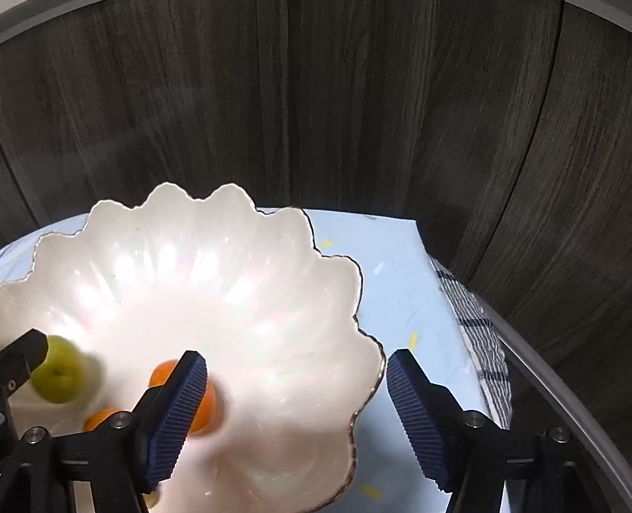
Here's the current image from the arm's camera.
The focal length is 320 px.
checking depth order, pixel x=557, y=408 or pixel x=407, y=451 nearer the camera? Use a full sentence.
Of pixel x=557, y=408 and pixel x=407, y=451, the lower depth value goes to pixel x=407, y=451.
Pick the nearer of pixel x=71, y=337 and pixel x=88, y=81. Use a full sentence.
In this photo, of pixel x=71, y=337 and pixel x=88, y=81, the one closer to the camera is pixel x=71, y=337.
What is the distance between the camera and pixel x=206, y=2? Use a full sentence.
From the lens, pixel x=206, y=2 is about 31.8 cm away.
does pixel x=120, y=422 exceed 10 cm in distance from the camera
Reply YES or NO.
NO.
